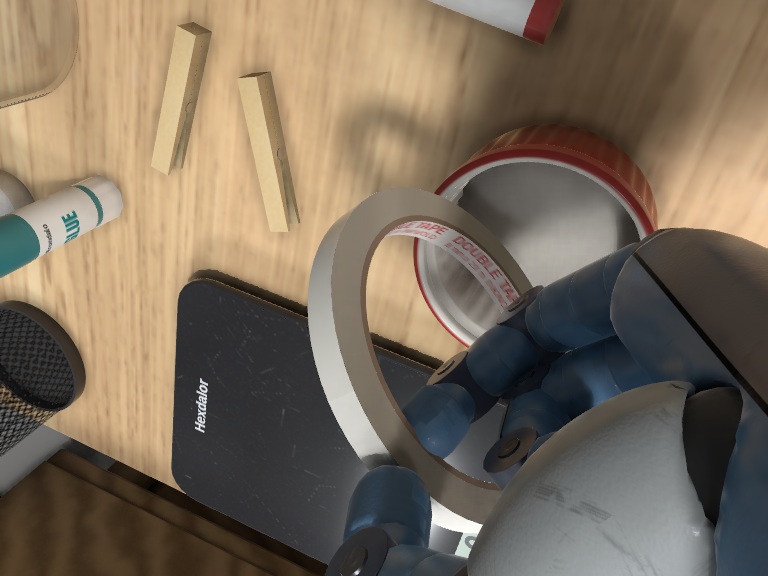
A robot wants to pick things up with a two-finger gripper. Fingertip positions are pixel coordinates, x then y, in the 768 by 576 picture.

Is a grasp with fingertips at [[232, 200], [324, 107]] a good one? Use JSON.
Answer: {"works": true}

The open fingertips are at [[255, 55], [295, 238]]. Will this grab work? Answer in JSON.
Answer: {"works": true}

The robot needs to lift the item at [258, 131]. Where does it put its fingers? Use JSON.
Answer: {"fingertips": [[244, 153], [306, 151]]}

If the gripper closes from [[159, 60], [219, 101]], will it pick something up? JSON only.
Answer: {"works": true}

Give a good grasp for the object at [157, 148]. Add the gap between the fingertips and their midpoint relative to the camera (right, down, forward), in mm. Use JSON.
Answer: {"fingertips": [[155, 84], [215, 117]], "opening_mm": 34, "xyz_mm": [-95, -89, 326]}

